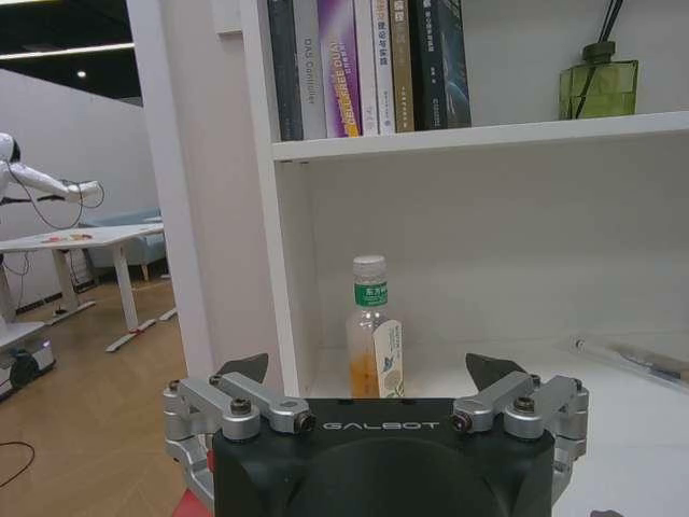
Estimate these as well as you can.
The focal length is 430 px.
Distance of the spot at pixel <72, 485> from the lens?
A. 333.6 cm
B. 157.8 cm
B
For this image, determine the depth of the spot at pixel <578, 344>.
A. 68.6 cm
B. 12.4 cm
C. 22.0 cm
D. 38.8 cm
A
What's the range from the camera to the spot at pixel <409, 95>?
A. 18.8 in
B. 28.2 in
A
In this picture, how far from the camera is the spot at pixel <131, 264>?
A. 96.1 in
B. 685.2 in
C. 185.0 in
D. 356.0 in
C
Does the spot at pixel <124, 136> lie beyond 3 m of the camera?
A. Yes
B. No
A
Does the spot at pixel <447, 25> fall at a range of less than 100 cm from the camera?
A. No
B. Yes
B
